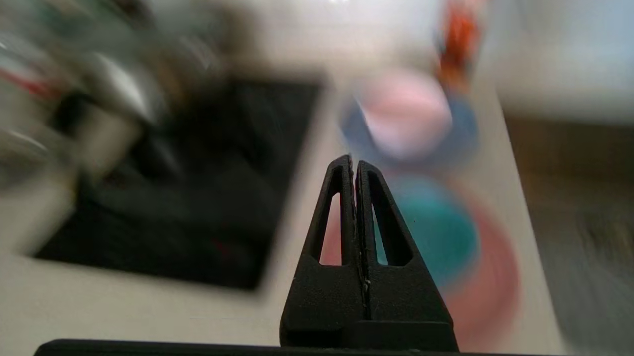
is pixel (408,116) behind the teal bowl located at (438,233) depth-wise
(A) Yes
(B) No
A
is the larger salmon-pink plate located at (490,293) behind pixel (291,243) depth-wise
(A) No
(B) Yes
A
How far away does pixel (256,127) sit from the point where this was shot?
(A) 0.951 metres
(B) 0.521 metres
B
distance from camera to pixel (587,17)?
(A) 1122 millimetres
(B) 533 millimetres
B
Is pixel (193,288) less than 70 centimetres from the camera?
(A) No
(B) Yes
B
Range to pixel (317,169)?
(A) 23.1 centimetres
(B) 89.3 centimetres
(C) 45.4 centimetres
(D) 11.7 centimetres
C
